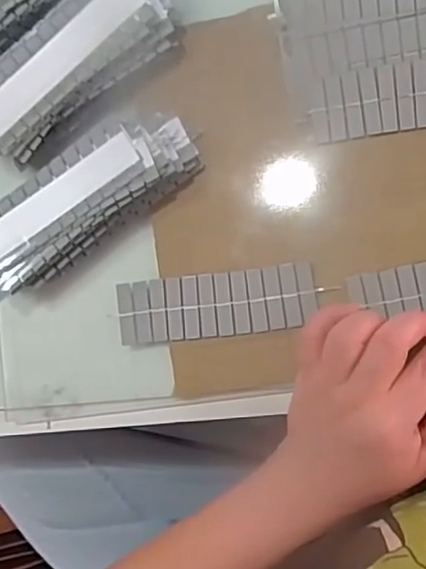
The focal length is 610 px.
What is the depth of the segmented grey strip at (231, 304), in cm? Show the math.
Edges: (118, 316), (322, 292)
Real span ≈ 12.9 cm
Span in pixels = √((322 - 118)² + (316 - 292)²) = 205 px
Distance from the camera = focal length × real span / span in pixels = 610 × 12.9 / 205 = 38.4 cm
